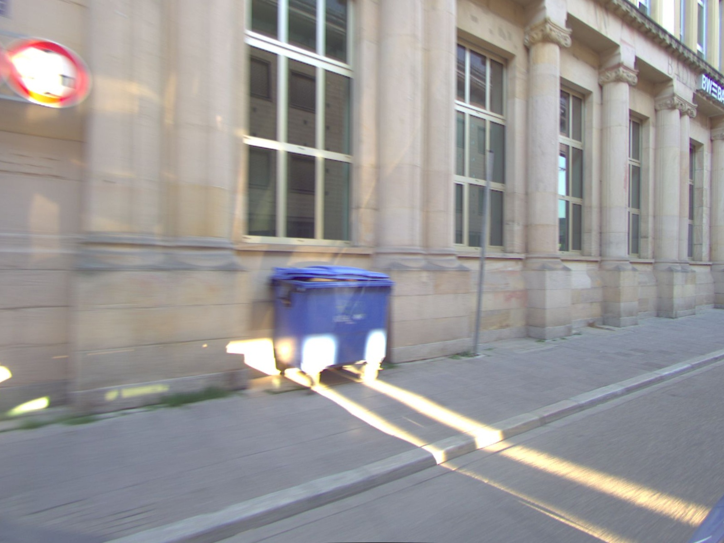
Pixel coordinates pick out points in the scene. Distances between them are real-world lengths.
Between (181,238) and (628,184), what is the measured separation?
9.96 metres

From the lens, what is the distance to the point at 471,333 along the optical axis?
304 inches

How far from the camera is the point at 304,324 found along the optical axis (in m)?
4.99

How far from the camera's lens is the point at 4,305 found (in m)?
4.31

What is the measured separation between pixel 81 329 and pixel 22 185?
149 centimetres

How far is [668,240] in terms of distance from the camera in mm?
12013

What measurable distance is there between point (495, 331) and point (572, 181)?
14.8 ft

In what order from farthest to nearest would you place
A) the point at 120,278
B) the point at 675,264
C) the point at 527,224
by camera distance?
the point at 675,264
the point at 527,224
the point at 120,278

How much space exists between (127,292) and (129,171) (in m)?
1.13

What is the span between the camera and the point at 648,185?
39.9 feet

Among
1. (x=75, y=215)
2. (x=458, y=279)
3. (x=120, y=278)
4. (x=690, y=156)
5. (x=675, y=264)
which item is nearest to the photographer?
(x=120, y=278)

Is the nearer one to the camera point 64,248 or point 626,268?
point 64,248

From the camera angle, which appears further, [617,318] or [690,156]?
[690,156]

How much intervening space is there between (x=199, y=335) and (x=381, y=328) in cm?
204

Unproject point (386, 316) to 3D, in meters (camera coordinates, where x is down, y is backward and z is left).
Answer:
(0.53, -5.44, -0.30)

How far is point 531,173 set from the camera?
8759 millimetres

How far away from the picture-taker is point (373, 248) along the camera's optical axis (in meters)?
6.65

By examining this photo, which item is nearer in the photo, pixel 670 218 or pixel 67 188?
pixel 67 188

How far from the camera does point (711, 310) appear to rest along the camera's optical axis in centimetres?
1307

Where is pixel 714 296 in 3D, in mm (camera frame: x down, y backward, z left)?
(803, -14428, -11725)

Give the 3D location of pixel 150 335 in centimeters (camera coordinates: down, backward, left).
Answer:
(60, -453, 207)

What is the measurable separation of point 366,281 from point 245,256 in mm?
1575

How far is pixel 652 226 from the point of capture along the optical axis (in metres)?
12.1
